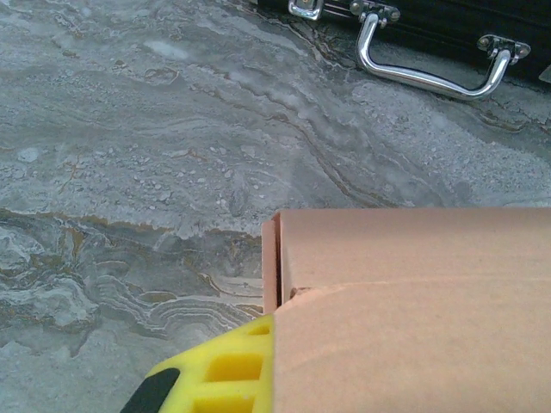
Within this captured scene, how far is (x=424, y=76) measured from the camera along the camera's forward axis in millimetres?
240

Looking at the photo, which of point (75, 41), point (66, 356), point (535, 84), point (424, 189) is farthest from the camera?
point (535, 84)

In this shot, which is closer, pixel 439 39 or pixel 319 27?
pixel 439 39

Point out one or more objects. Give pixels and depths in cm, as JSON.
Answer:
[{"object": "desk", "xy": [129, 172], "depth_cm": 19.4}]

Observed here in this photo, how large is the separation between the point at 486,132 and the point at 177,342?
9.50 inches

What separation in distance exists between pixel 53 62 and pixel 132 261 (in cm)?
15.5

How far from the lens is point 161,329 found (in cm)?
15.9

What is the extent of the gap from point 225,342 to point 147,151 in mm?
157

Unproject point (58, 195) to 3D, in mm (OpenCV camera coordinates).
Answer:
(-121, -6, 183)

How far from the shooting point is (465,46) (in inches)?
9.74

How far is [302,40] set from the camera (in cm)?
25.9

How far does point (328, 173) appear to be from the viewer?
0.21 meters

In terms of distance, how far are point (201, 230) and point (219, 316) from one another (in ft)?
0.15

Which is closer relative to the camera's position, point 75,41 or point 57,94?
point 57,94

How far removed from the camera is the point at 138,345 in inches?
6.11

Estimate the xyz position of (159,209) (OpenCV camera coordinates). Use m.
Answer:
(-0.066, 0.001, 0.186)

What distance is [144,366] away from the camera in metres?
0.15

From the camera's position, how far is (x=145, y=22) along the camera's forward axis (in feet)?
0.82
